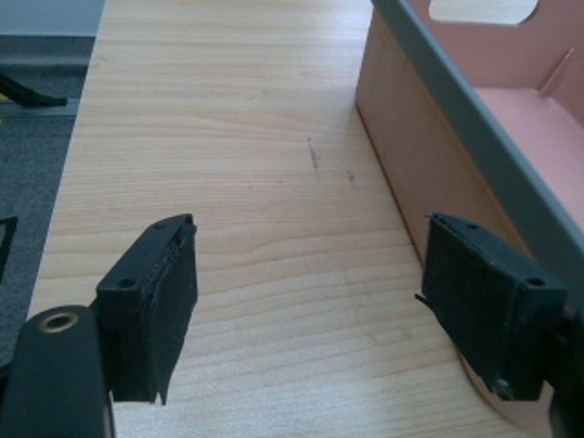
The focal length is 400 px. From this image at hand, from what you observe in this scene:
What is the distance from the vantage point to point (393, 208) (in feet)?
0.775

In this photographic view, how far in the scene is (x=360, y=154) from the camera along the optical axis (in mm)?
264

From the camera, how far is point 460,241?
89 mm

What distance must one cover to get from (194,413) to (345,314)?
7.9cm

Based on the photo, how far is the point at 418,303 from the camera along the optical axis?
0.197 meters

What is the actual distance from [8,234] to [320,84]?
0.896 m

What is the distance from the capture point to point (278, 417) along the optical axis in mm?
155

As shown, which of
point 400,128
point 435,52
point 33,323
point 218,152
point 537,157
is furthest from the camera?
point 537,157

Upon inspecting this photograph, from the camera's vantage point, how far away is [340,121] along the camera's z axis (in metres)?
0.284

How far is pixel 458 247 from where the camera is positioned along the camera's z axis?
0.089 metres

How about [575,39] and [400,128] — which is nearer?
[400,128]

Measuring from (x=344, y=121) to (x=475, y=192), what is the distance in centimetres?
14.2

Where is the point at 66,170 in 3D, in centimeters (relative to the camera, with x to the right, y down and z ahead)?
(-13.1, -2.8, 22.2)

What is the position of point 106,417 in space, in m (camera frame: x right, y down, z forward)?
(-0.023, 0.024, 0.047)

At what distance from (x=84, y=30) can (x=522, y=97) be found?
4.406ft

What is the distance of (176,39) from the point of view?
1.078 feet

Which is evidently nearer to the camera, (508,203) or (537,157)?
(508,203)

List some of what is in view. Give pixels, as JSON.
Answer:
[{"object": "basin", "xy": [522, 135]}]
